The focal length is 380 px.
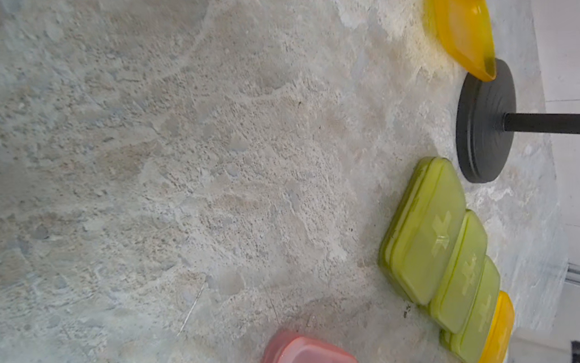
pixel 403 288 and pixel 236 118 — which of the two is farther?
pixel 403 288

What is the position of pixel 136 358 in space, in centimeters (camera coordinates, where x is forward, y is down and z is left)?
(15.2, 6.5, 6.1)

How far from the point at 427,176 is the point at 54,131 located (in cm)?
23.6

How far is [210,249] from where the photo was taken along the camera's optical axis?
16.9 centimetres

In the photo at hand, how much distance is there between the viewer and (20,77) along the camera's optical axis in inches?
4.47

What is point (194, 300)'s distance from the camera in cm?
16.7

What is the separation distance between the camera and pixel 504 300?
0.424m

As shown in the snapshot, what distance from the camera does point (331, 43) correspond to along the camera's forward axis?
0.681 ft

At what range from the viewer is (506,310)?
16.84 inches

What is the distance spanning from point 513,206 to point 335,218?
0.354 meters

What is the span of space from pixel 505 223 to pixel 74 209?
47.2 centimetres

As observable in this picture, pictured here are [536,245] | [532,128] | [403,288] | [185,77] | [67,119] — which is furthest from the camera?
[536,245]

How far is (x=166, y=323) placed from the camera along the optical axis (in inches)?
6.25

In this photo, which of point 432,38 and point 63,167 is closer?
point 63,167

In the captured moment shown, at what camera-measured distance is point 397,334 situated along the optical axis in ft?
0.990

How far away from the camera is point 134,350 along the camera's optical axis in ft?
0.495

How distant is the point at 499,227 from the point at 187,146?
1.360 feet

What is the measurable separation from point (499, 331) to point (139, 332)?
40.8cm

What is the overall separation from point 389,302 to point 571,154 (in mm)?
506

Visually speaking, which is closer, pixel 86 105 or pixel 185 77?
pixel 86 105

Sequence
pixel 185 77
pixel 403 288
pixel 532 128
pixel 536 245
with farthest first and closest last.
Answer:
1. pixel 536 245
2. pixel 532 128
3. pixel 403 288
4. pixel 185 77

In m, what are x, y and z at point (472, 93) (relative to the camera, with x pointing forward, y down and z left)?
(0.329, -0.072, -0.158)

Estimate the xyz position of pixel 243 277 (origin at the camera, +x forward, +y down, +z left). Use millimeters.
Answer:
(184, 43, 23)
